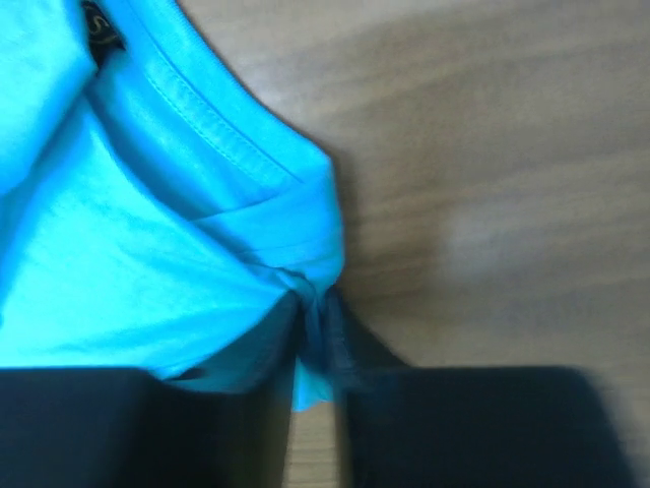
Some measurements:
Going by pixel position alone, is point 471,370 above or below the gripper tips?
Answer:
below
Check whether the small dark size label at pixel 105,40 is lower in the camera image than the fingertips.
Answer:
no
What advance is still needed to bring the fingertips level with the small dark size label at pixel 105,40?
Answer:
0.05 m
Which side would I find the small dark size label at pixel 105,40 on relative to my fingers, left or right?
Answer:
left
